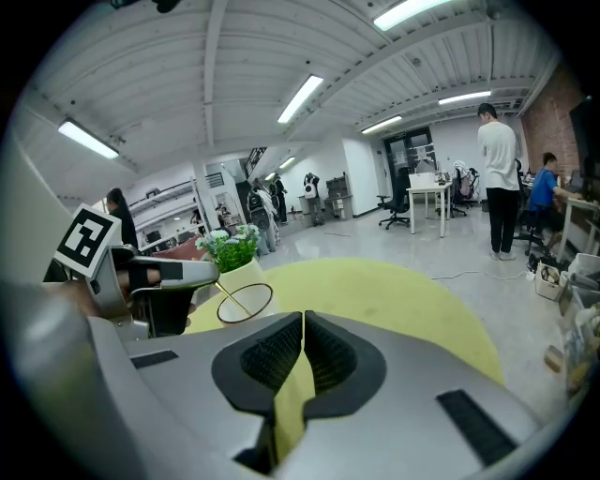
Question: What's the camera's distance to the spot at pixel (x=429, y=290)? (Unit: meters) Return JSON.
Answer: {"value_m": 0.22}

Question: What's the camera's distance to the spot at pixel (x=232, y=252)? (Unit: meters) Return JSON.
Answer: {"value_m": 0.34}

Question: What's the camera's distance to the spot at pixel (x=238, y=150)? (Unit: meters) Return JSON.
Answer: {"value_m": 3.21}

Question: What's the camera's distance to the spot at pixel (x=427, y=216)? (Unit: meters) Return JSON.
Answer: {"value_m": 2.69}

Question: What's the camera's distance to the spot at pixel (x=344, y=131)? (Unit: meters) Return JSON.
Answer: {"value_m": 3.62}

Question: What's the camera's distance to the spot at pixel (x=376, y=198)? (Unit: meters) Return JSON.
Answer: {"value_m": 4.58}

Question: Find the distance between the spot at pixel (x=238, y=150) and the spot at pixel (x=376, y=198). (Unit: meters) Return JSON.
Answer: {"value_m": 4.61}

Question: Estimate how far the spot at pixel (x=429, y=290) lies from the spot at pixel (x=344, y=131) in the physical scene. (Unit: meters) Return JSON.
Answer: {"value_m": 4.98}

